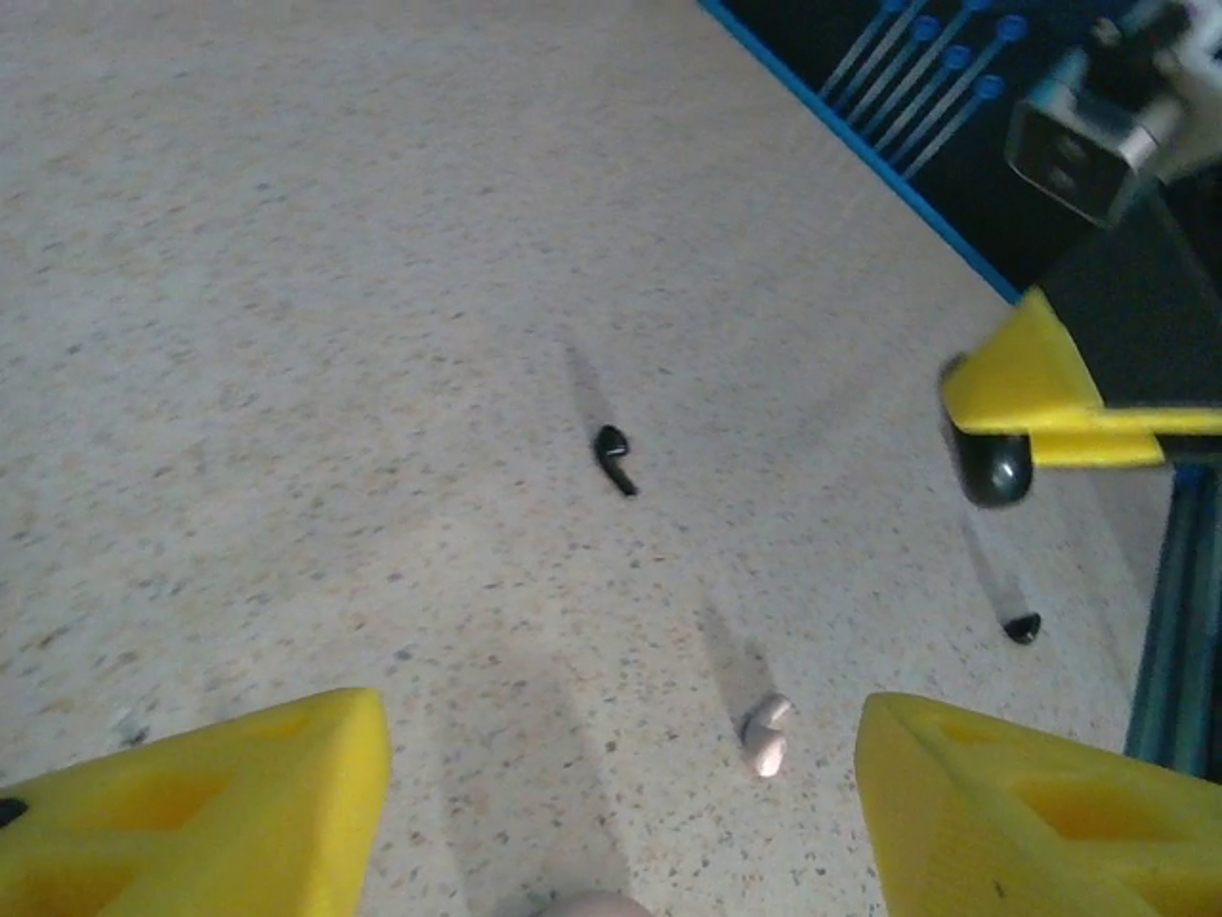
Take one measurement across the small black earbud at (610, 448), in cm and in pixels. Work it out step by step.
Actual size ≈ 2.7 cm
Endpoints: (607, 426), (618, 490)
Size in the image = √((618 - 607)² + (490 - 426)²) = 65 px
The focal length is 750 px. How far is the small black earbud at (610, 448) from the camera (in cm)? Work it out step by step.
Distance = focal length × actual size / size in the image = 750 × 2.7 / 65 = 31.2 cm
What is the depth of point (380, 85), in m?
0.383
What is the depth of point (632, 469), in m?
0.318
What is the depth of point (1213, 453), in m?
0.233
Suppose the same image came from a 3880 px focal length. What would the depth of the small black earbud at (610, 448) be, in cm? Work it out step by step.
Distance = focal length × actual size / size in the image = 3880 × 2.7 / 65 = 161.2 cm
